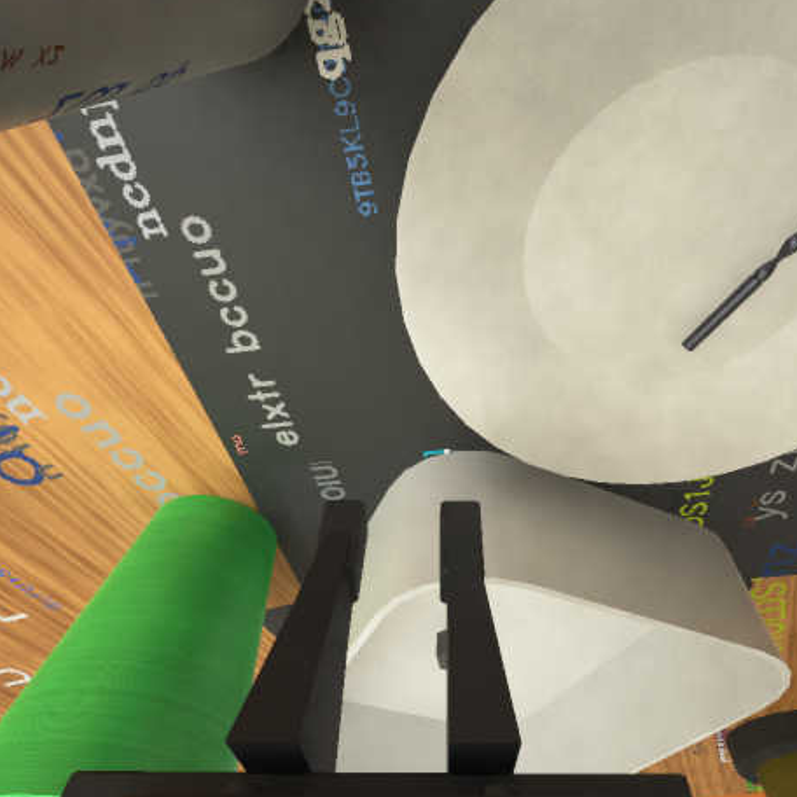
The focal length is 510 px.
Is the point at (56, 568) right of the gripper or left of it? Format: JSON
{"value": "left"}
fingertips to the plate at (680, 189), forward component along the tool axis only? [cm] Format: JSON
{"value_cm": 7.3}
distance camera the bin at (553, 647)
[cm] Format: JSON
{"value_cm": 30.7}
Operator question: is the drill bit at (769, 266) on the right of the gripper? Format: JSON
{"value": true}
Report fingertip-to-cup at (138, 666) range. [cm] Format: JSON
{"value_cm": 11.3}
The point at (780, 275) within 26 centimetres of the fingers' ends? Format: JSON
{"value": true}
